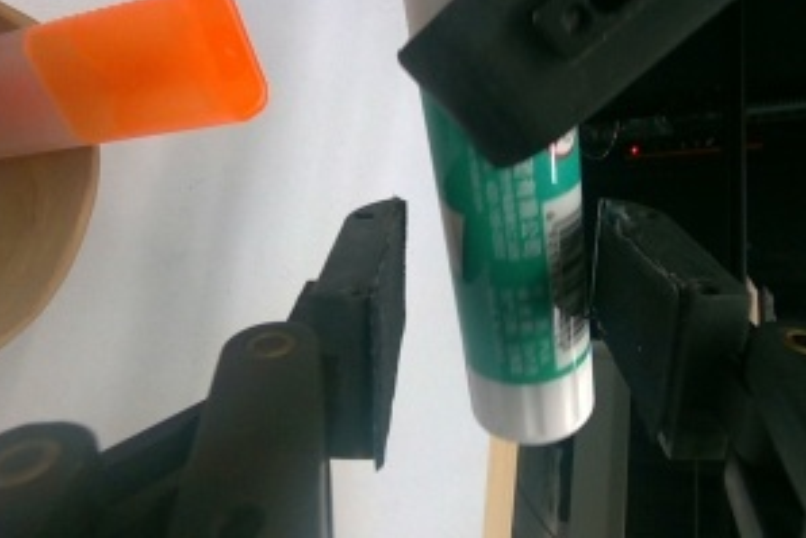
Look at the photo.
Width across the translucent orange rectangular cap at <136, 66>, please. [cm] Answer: About 2.3 cm, judging by the image.
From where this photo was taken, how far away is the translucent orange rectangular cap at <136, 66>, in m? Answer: I'd estimate 0.101 m.
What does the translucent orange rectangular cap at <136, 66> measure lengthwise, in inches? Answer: It comes to about 1.5 in.
